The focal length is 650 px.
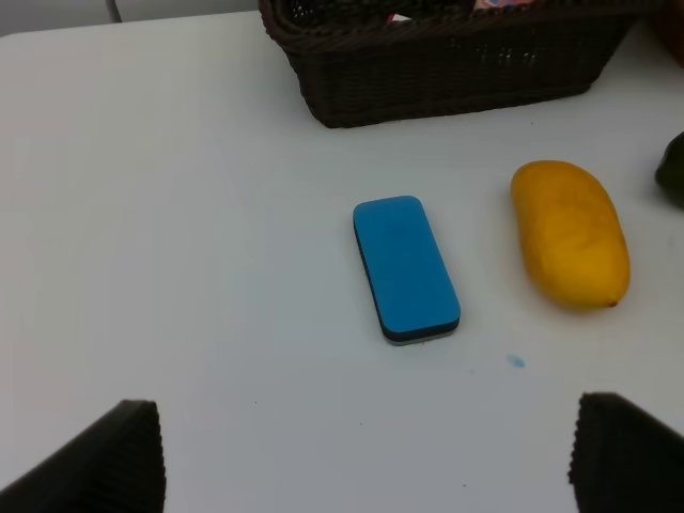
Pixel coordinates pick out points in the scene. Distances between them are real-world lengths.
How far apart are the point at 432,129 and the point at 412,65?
5.8 cm

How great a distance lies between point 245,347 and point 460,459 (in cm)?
14.4

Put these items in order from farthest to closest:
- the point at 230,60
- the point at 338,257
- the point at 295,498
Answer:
the point at 230,60 → the point at 338,257 → the point at 295,498

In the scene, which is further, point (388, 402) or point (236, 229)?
point (236, 229)

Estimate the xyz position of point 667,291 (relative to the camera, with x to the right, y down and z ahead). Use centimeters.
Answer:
(20.7, 2.4, 41.7)

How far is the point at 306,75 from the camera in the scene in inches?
18.83

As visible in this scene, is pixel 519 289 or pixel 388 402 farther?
pixel 519 289

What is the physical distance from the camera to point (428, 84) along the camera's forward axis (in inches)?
19.41

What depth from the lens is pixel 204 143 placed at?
51.4 cm

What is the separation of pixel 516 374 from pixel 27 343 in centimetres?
30.4

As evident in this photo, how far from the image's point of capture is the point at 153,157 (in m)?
0.508

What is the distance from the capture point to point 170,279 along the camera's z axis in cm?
43.9

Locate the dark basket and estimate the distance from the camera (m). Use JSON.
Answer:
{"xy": [449, 75], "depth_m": 0.488}

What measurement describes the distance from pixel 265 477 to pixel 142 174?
25.5 centimetres

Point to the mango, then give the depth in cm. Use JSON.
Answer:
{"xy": [569, 234], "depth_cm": 38.7}

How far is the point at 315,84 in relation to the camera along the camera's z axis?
1.584ft

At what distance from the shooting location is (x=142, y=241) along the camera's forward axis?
460 millimetres

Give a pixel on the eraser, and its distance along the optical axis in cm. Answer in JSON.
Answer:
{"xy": [405, 268], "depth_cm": 41.6}

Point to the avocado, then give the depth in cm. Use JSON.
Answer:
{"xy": [673, 172], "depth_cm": 43.8}

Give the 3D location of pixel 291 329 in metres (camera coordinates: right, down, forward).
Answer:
(-0.032, 0.048, 0.412)

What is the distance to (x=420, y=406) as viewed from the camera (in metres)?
0.378
